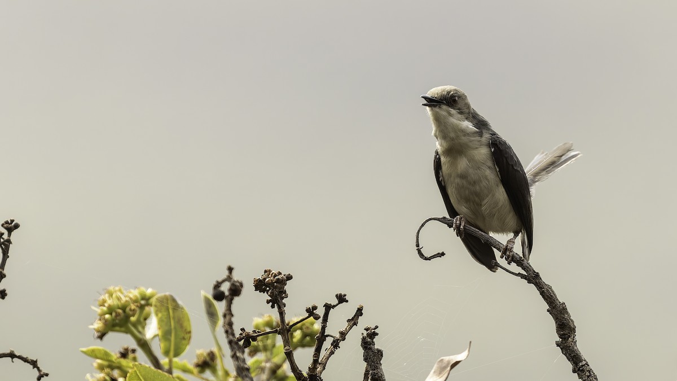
Seen from the camera, of the spot at pixel (298, 327) and the bare twig at (228, 321) the further one is the spot at pixel (298, 327).
The range from the camera to the spot at pixel (128, 305) is 0.46m.
From the bare twig at (228, 321) to the green leaf at (214, 327) it is 0.04m.
